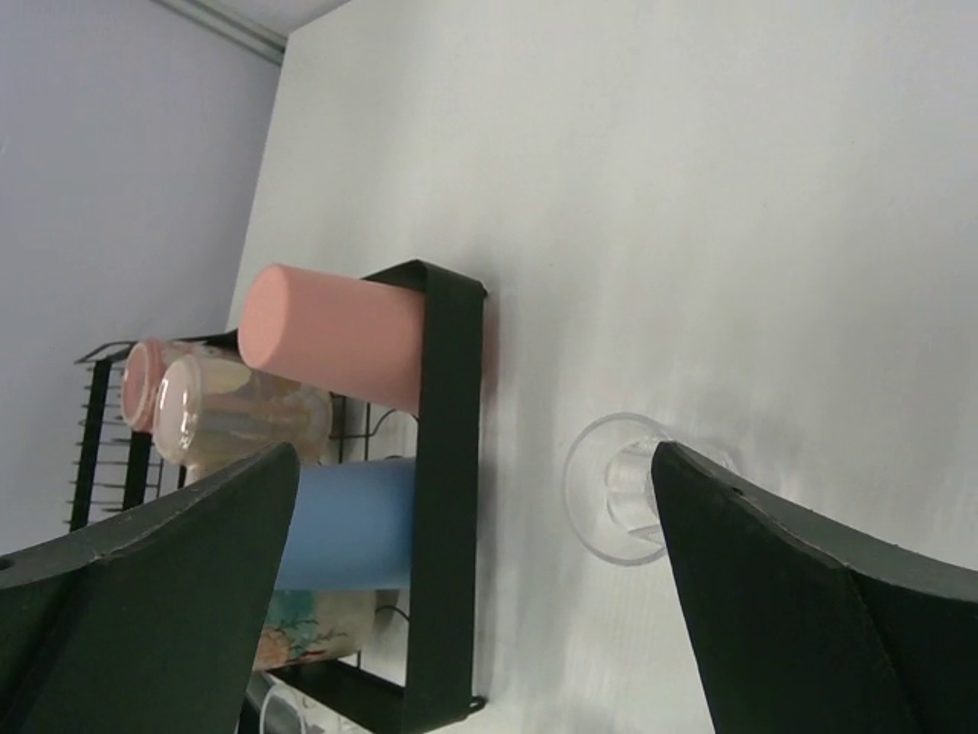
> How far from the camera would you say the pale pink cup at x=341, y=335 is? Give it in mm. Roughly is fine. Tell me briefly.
Approximately 336 mm.
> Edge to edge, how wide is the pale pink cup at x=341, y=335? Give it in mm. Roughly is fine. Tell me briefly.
Around 65 mm, I'd say.
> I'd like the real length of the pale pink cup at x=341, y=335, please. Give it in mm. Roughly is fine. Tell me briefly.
106 mm end to end.
